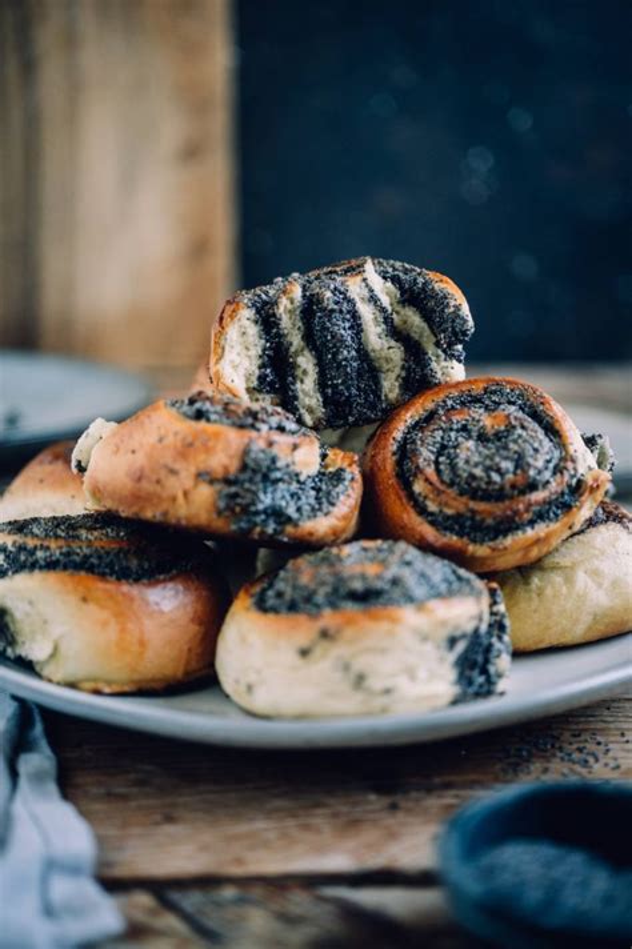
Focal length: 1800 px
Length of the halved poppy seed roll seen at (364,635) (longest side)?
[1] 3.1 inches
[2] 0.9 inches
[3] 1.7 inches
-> 1
